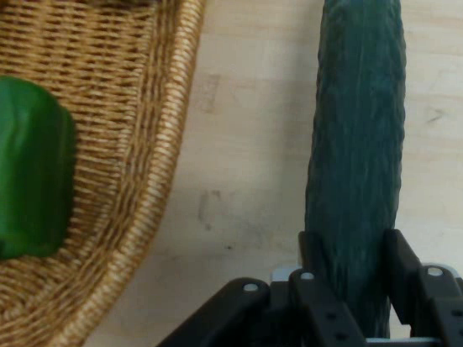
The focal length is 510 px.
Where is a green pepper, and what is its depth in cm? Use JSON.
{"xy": [28, 168], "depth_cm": 22.6}
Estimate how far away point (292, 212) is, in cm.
27.4
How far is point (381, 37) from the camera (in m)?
0.208
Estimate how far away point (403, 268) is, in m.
0.161
